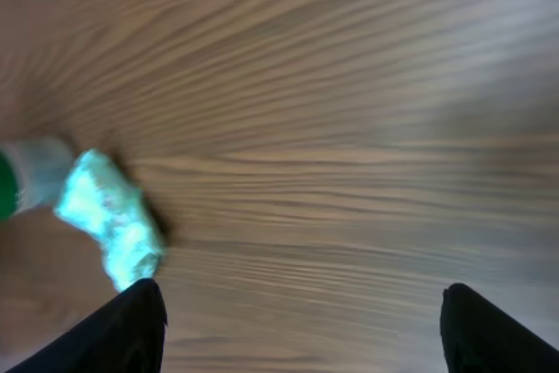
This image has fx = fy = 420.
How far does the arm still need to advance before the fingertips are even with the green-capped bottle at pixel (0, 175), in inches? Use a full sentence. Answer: The forward distance from the fingertips along the tool axis to the green-capped bottle at pixel (0, 175) is 9.1 inches.
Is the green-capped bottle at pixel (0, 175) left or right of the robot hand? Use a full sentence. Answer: To bring the tool in line with the green-capped bottle at pixel (0, 175), nudge it left.
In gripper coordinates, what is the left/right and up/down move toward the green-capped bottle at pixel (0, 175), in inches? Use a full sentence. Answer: The gripper should go 10.3 inches to the left and 3.6 inches down.
